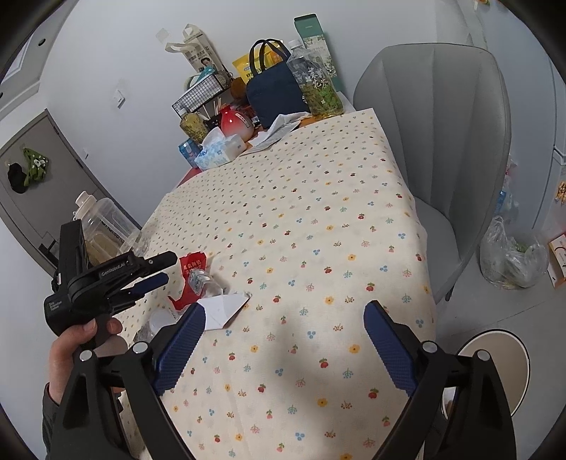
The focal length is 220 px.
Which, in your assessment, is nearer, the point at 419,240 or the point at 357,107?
the point at 419,240

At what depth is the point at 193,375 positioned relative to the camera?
18.8cm

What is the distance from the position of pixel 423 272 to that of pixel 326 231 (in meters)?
0.115

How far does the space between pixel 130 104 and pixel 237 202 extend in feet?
3.872

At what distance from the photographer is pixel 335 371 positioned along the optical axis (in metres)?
0.141

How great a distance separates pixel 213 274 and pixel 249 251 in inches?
2.35

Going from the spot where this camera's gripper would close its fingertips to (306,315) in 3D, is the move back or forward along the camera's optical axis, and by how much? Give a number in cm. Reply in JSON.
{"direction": "forward", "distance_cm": 5.6}

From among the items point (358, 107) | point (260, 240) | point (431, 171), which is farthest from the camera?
point (358, 107)

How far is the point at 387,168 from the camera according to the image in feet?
0.879

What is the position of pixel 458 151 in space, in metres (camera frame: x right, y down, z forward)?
(0.401, -0.209, 0.341)

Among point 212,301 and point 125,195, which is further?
point 125,195

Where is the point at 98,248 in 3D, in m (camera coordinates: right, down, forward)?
(-0.452, 0.013, 0.389)

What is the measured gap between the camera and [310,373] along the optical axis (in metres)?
0.148

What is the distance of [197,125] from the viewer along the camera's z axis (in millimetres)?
726

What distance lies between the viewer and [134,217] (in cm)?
161.5

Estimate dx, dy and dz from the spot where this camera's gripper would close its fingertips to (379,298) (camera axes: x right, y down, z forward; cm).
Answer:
(7.8, 1.0, 3.4)

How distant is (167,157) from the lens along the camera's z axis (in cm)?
111.4

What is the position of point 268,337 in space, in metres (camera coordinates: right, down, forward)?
(-0.014, 0.087, 0.186)

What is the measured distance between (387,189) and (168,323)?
29.7 centimetres

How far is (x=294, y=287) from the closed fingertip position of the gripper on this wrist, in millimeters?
83

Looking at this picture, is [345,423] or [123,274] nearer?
[345,423]

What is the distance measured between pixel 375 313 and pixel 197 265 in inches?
9.43

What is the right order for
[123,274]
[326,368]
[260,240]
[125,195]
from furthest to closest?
1. [125,195]
2. [260,240]
3. [123,274]
4. [326,368]

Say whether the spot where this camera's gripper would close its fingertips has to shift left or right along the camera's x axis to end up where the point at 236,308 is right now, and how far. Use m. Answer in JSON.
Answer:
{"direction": "left", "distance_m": 0.050}

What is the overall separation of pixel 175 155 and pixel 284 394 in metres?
1.308

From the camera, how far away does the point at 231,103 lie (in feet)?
2.513

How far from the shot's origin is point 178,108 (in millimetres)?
753
